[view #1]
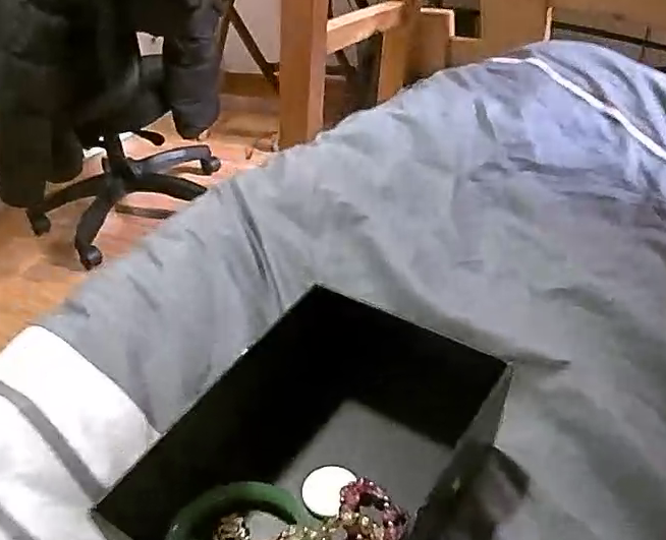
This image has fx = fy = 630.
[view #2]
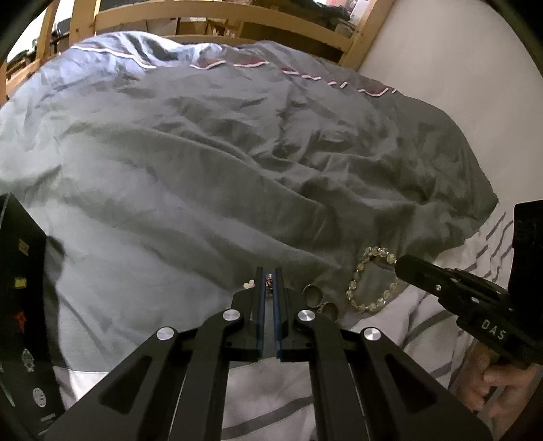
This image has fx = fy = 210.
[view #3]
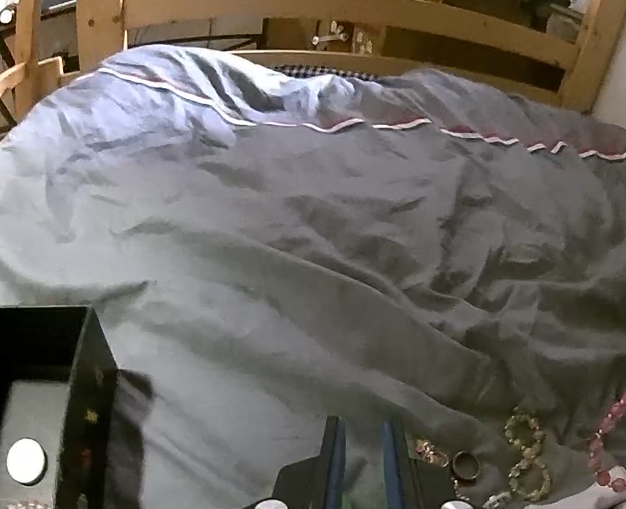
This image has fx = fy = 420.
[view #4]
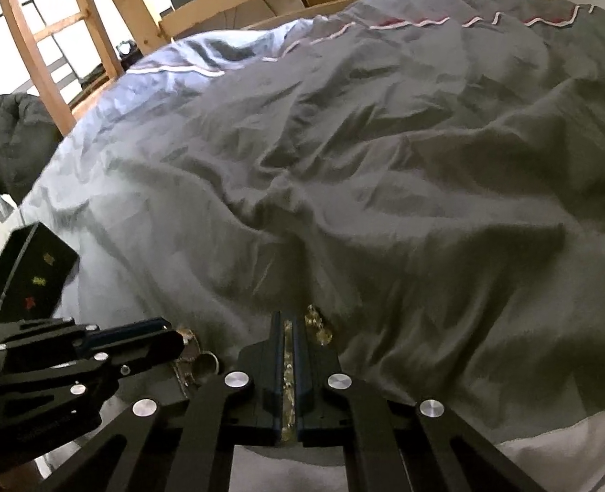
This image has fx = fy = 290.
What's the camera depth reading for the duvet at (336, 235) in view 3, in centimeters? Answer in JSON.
{"result_cm": 36.1}
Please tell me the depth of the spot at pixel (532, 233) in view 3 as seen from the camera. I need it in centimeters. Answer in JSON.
{"result_cm": 39.1}
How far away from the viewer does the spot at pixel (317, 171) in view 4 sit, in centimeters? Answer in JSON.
{"result_cm": 20.0}
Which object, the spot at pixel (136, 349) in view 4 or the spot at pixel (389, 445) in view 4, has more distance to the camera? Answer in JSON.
{"result": "spot at pixel (136, 349) in view 4"}
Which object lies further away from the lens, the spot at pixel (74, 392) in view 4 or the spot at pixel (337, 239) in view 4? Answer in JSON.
{"result": "spot at pixel (337, 239) in view 4"}
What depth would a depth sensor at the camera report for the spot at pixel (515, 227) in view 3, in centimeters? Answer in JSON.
{"result_cm": 39.9}
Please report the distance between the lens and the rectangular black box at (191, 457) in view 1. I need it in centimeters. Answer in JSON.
{"result_cm": 28.7}
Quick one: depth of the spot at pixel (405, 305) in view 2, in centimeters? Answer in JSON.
{"result_cm": 14.8}
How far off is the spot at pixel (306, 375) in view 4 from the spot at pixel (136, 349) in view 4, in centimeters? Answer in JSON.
{"result_cm": 9.6}
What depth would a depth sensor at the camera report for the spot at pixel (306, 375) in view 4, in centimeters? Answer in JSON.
{"result_cm": 8.2}
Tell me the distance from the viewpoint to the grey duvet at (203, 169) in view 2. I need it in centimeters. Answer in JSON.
{"result_cm": 17.3}
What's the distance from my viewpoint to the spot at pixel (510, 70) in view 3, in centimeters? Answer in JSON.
{"result_cm": 88.7}
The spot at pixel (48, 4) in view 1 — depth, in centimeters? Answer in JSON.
{"result_cm": 113.3}
